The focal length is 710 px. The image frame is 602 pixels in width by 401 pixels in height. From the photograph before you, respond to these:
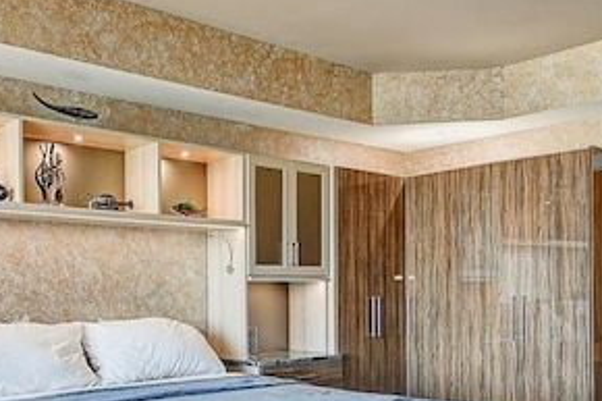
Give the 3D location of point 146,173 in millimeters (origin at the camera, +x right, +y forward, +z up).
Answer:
(-889, 4024, 154)

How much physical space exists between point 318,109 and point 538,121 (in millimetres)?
1553

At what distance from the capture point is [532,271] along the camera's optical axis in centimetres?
477

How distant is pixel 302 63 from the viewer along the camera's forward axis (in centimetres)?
467

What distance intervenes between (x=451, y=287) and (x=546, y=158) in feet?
3.41

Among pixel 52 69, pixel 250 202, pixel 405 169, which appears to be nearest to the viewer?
pixel 52 69

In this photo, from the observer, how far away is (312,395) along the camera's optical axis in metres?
3.20

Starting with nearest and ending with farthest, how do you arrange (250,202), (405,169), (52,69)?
(52,69) < (250,202) < (405,169)

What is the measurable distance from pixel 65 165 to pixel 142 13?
91cm

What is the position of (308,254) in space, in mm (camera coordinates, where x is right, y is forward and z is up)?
(36, 4764, -366)

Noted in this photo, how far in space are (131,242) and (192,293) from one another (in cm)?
56

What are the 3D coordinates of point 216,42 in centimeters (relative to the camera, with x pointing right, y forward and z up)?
(-49, 415, 89)

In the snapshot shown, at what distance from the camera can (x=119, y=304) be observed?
13.3 ft

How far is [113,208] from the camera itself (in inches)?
148

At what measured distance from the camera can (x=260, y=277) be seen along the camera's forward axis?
444 cm

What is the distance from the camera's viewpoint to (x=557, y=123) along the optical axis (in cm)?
534

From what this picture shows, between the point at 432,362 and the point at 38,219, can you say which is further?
the point at 432,362

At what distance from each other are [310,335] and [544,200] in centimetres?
170

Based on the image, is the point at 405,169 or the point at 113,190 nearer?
the point at 113,190

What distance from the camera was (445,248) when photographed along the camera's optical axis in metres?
5.20

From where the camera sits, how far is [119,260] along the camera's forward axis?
410 centimetres

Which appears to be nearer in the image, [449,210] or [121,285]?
[121,285]

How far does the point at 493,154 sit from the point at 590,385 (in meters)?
1.92
